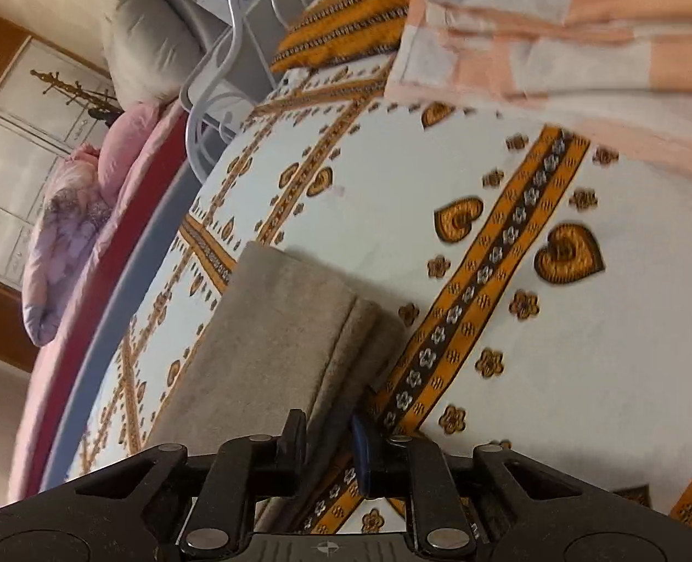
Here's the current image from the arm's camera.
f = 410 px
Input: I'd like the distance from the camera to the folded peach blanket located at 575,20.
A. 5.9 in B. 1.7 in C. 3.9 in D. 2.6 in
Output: A
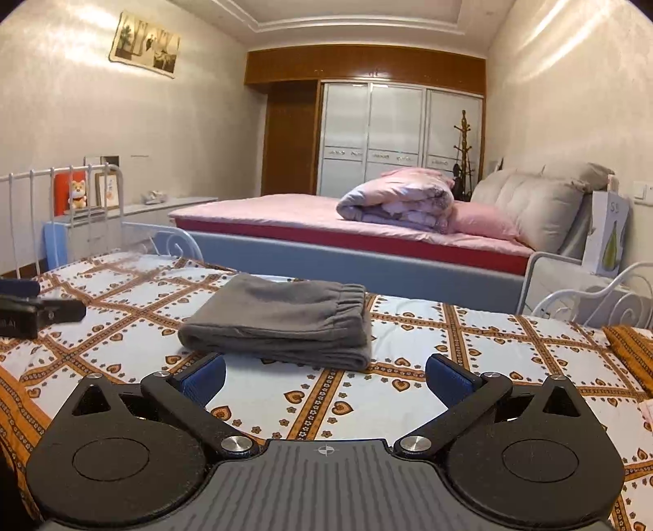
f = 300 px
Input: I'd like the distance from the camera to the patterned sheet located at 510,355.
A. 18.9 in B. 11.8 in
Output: A
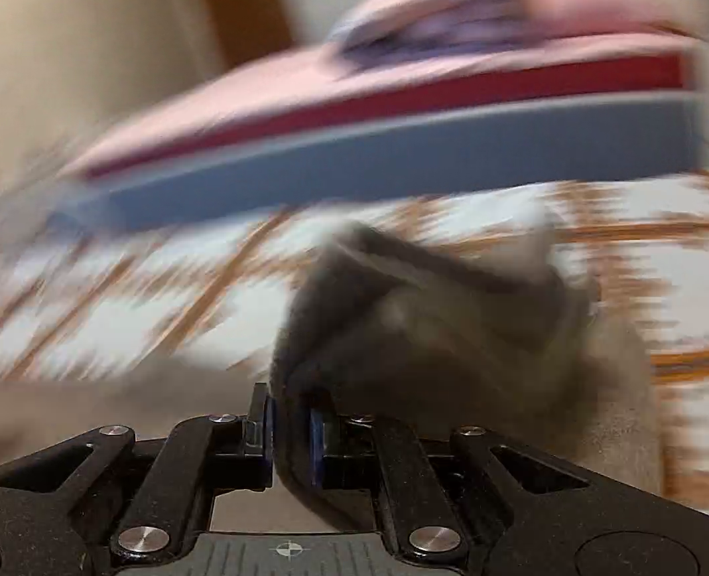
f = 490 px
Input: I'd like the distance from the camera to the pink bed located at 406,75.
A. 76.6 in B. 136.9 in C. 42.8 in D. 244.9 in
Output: C
